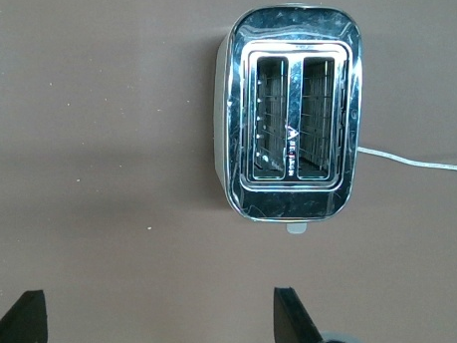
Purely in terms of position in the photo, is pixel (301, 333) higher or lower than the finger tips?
lower

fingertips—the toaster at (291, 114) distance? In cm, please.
about 32.1 centimeters

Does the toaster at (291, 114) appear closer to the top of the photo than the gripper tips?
yes

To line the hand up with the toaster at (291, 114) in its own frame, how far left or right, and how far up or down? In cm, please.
13.3 centimeters right, then 7.4 centimeters up

